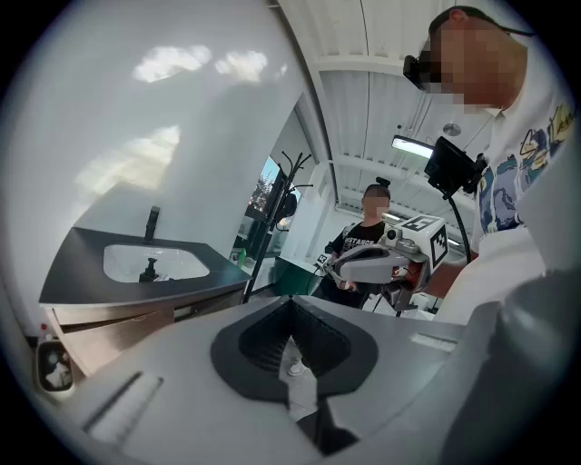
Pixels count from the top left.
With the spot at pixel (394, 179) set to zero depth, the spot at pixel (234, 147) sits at -1.64 m.
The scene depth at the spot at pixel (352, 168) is 2.97 m.
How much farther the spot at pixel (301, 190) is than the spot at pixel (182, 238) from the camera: 1.82 m.
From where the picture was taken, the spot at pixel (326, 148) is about 2.32 m away.
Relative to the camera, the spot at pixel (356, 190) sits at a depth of 4.06 m.
